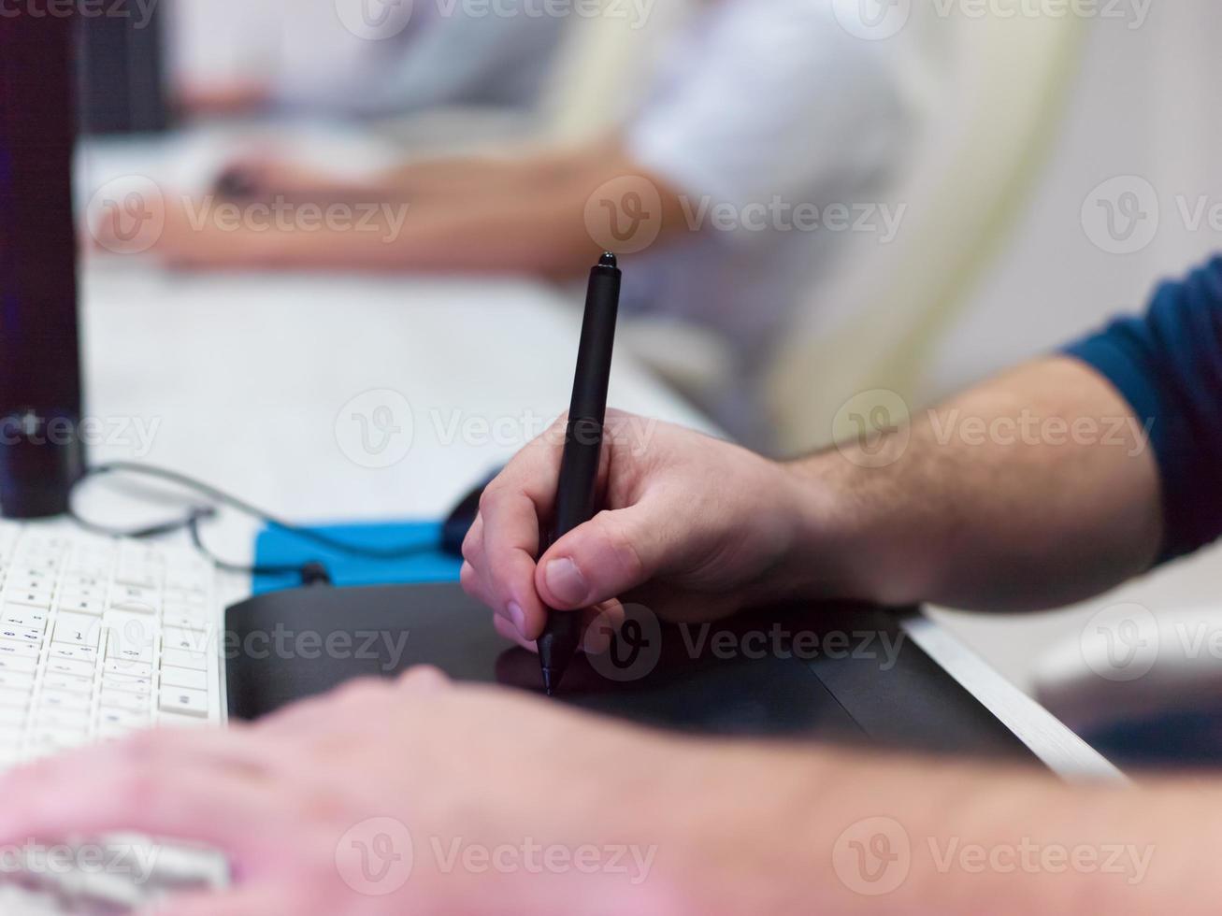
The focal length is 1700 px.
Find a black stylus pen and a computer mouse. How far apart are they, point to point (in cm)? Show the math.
Black stylus pen: at (583, 453), depth ≈ 55.6 cm
Computer mouse: at (464, 518), depth ≈ 66.0 cm
Gap across the image ≈ 5.4 cm
Depth gap = 66.0 - 55.6 = 10.4 cm
Distance = sqrt(gap across the image^2 + depth gap^2) = sqrt(5.4^2 + 10.4^2) = 11.7 cm
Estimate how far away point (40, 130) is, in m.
0.66
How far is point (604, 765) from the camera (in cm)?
44.9
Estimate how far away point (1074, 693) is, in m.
0.65
